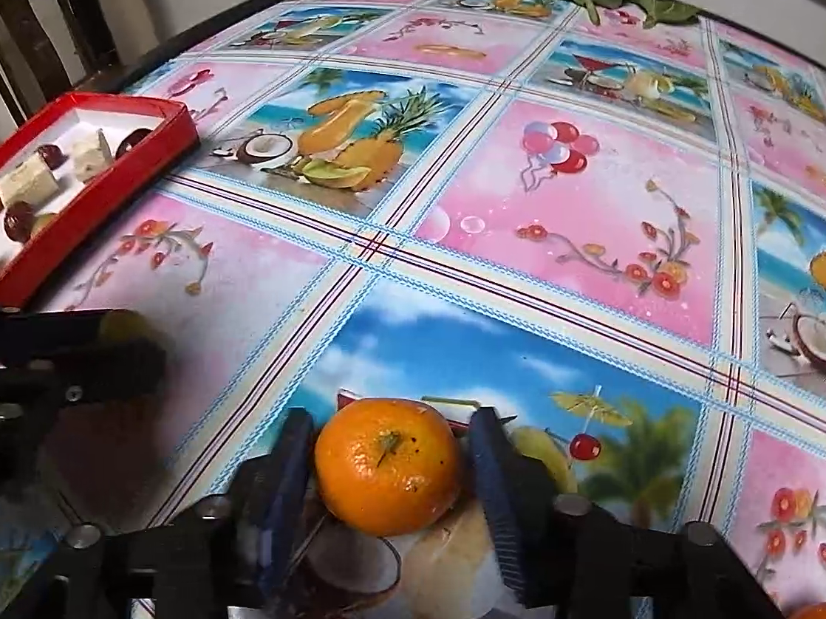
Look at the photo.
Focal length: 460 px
For a person standing opposite the camera and facing it, which side of the orange at pixel x=386, y=465 is the grape at pixel x=122, y=323 on from their point of view, left or right? Answer in JSON.
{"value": "right"}
Suppose a depth sensor's output is colored so far things are bright and near things are dark. Which of the orange at pixel x=386, y=465 or the grape at pixel x=122, y=323 shows up darker? Answer in JSON.
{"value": "the orange"}
The arm must reach the grape at pixel x=122, y=323, starting from the orange at pixel x=386, y=465; which direction across the image is that, right or left? Answer in JSON.
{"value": "left"}
